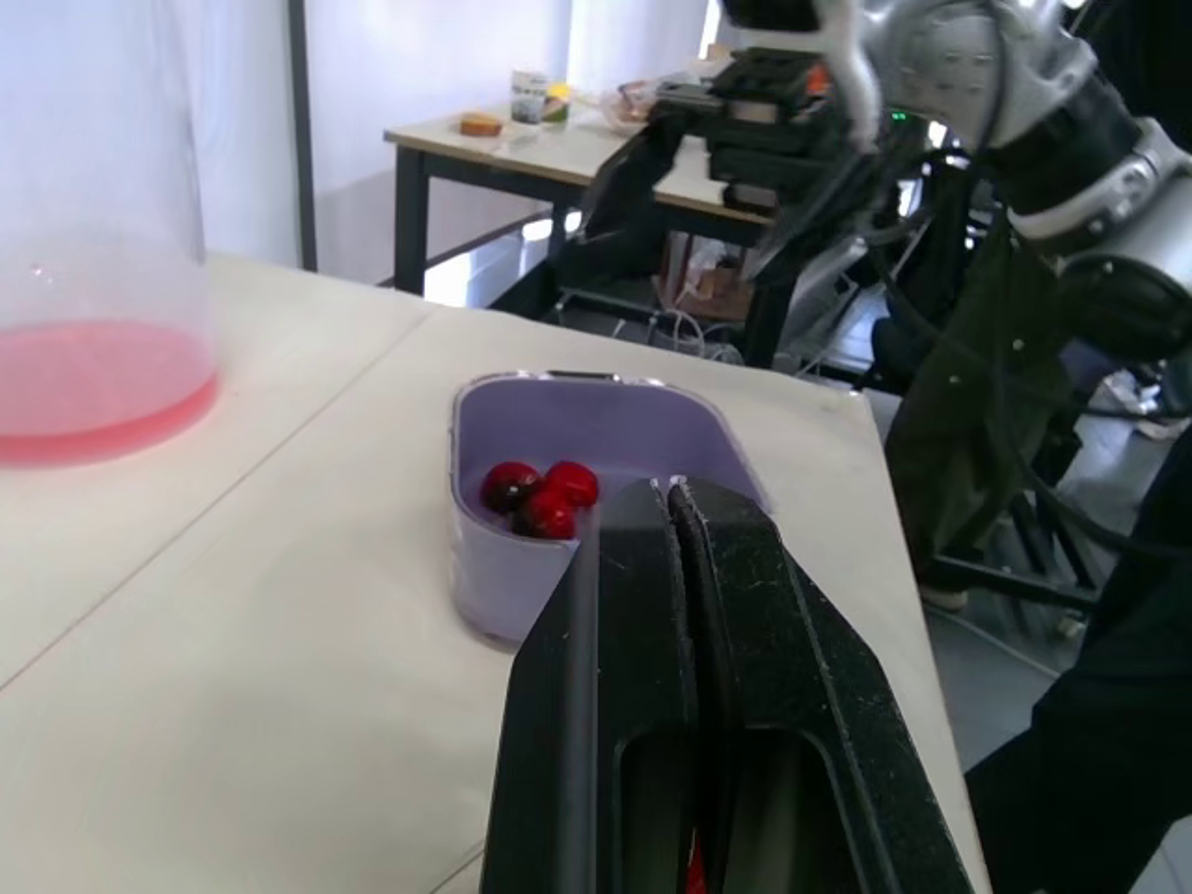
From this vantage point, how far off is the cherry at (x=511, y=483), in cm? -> about 38.1 centimeters
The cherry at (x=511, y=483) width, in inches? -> about 1.2 inches
